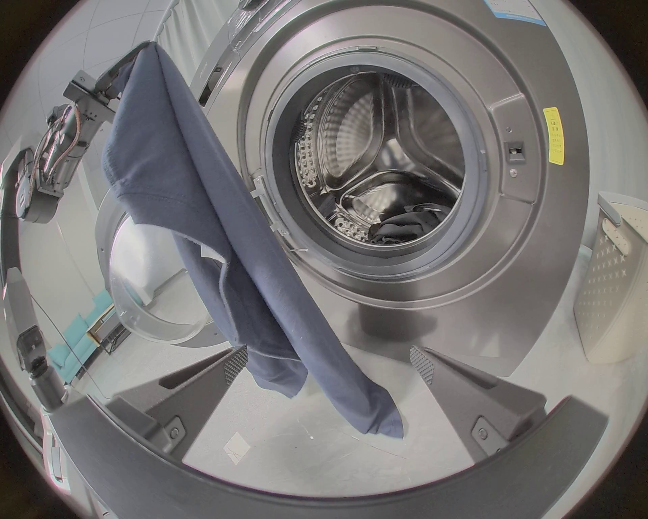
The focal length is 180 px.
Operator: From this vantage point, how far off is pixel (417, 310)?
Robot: Estimated at 274 millimetres.
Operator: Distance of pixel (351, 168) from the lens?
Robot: 498 millimetres or so.
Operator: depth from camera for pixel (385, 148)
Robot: That's 398 millimetres.
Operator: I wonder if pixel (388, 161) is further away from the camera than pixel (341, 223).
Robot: no
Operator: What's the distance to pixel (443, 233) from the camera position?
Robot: Around 212 millimetres.
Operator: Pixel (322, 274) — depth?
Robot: Depth: 378 millimetres.
